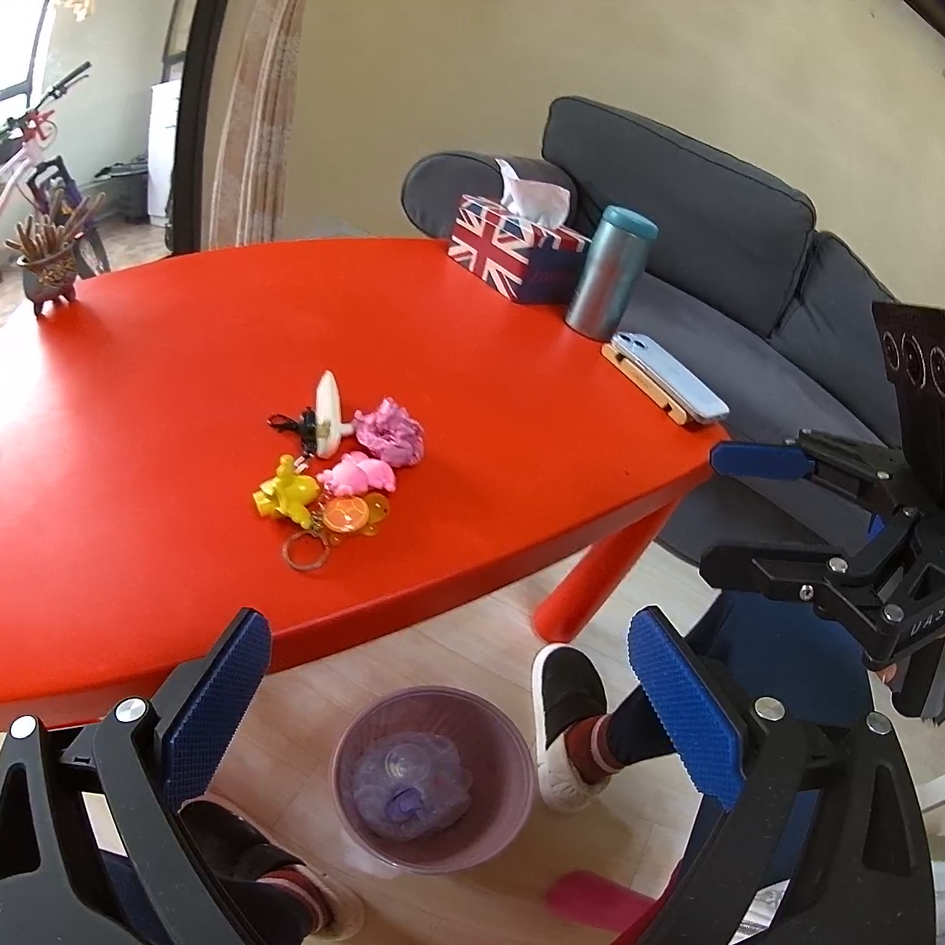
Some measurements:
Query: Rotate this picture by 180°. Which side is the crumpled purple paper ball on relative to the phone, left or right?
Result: right
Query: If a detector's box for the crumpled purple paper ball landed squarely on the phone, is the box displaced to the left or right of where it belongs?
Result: right
